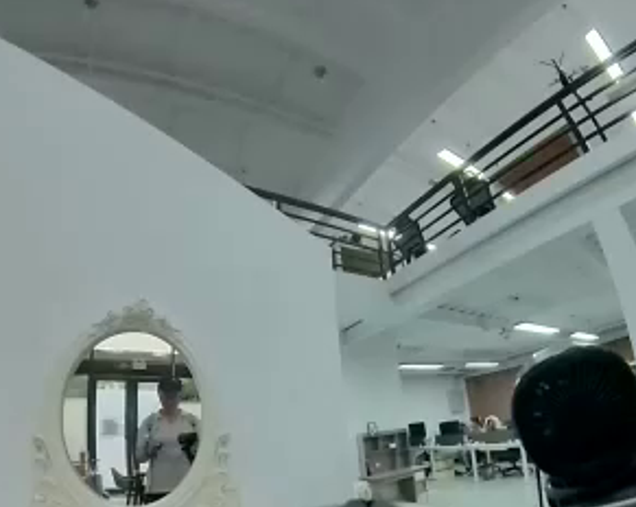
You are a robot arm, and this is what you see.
For this image, determine the depth of the surface at (x=416, y=381).
5.2 m
From the camera, how far is the surface at (x=567, y=156)?
2.4 m
Tell which is farther away: the surface at (x=411, y=298) or the surface at (x=573, y=130).
the surface at (x=411, y=298)
Compare the depth of the surface at (x=313, y=265) and the surface at (x=444, y=420). Which is farther?
the surface at (x=444, y=420)
The surface at (x=175, y=488) is how far from the camera?
0.8 m
I need the actual distance from the surface at (x=416, y=381) to the surface at (x=567, y=156), not the on-screen one.
4.2 m
What's the spatial distance between the surface at (x=175, y=488) and the surface at (x=313, y=265)?
1.0 m
